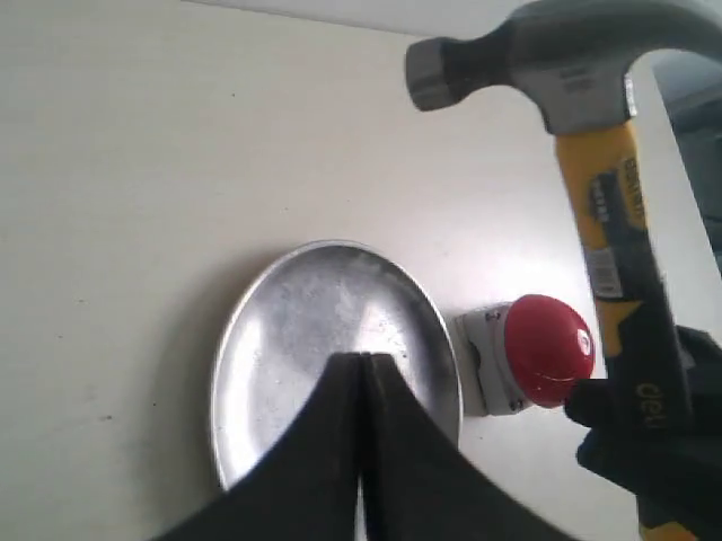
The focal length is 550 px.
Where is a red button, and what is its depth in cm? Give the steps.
Pixel: (547, 337)
Opposite edges: (514, 376), (578, 314)
Span in the image = √((578 − 514)² + (376 − 314)²) = 89 px
Actual span ≈ 7.3 cm
Depth = focal length × actual span / span in the image = 550 × 7.3 / 89 = 45.1 cm
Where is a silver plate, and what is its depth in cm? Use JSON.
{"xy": [332, 298], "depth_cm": 36.8}
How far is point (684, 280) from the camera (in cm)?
79.9
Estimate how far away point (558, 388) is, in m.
0.42
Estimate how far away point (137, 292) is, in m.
0.29
